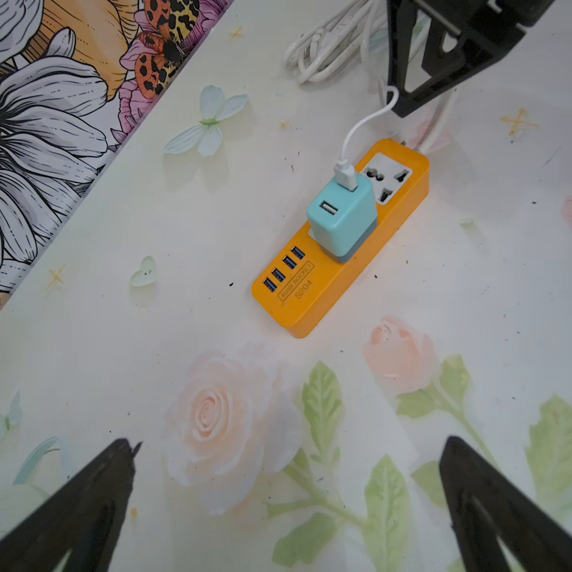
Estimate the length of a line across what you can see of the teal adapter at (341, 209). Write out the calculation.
Real size ≈ 4.5 cm
Endpoints: (320, 192), (370, 234)
Size in the image = √((370 - 320)² + (234 - 192)²) = 65 px
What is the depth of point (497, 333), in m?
0.210
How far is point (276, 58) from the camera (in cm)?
40.0
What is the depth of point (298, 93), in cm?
36.2
